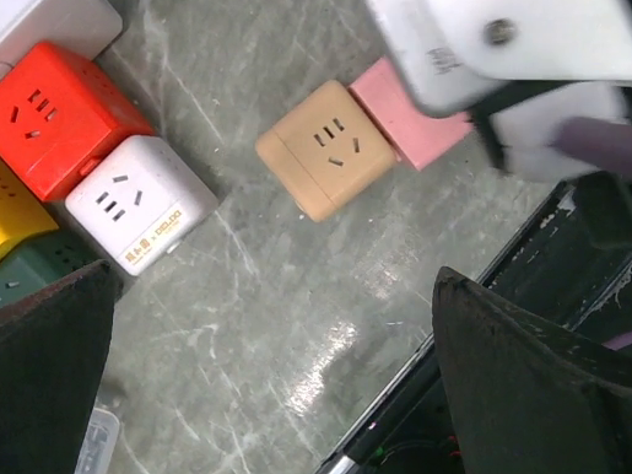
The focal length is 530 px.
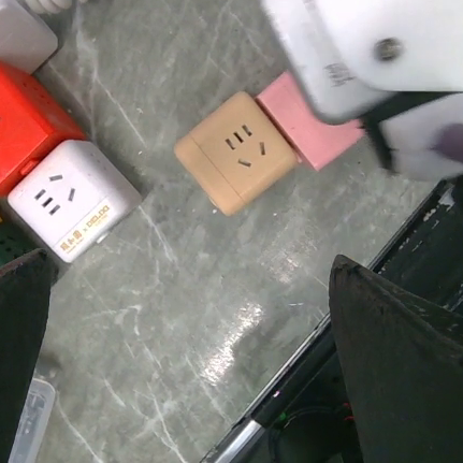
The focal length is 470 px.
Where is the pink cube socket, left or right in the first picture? Right
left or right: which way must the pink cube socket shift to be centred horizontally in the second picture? Left
